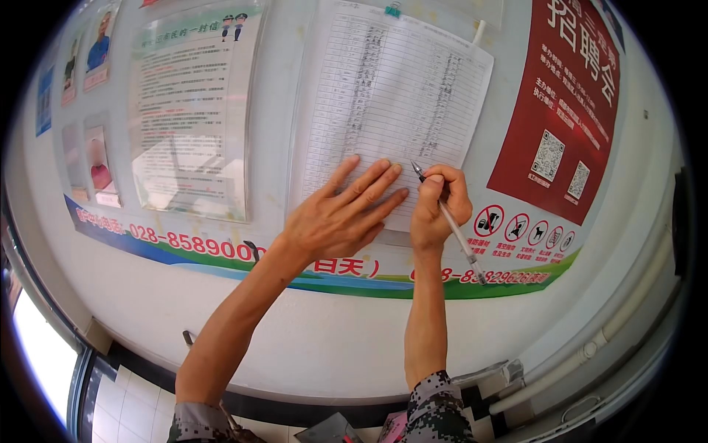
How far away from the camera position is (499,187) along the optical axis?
0.286m

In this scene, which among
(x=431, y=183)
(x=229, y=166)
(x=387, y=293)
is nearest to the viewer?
(x=431, y=183)

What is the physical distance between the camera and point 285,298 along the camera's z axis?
0.418 m

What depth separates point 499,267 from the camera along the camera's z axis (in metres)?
0.389

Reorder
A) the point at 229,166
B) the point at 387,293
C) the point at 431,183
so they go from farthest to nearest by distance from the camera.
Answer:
the point at 387,293, the point at 229,166, the point at 431,183

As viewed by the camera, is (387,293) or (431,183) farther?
(387,293)

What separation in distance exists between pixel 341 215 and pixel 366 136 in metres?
0.094

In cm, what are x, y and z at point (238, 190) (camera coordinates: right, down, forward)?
(-13.9, -4.4, 26.7)

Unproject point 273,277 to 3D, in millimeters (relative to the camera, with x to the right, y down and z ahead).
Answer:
(-87, 63, 256)

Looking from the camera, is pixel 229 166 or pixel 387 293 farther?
pixel 387 293

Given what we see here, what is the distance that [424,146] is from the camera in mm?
246

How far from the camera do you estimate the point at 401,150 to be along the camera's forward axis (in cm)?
24.9

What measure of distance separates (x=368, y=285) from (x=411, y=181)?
203mm

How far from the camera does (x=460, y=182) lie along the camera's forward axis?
0.214 meters

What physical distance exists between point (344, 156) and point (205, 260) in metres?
0.308

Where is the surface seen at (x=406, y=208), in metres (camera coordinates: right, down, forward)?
(0.078, -0.020, 0.287)

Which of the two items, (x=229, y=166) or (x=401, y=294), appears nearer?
(x=229, y=166)

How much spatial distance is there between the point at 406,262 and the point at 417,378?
0.202 m

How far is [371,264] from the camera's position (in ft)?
1.180

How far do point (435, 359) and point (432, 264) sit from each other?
16.3 cm

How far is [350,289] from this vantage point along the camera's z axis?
0.394m

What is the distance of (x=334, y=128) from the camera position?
229 mm

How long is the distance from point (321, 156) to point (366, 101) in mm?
81
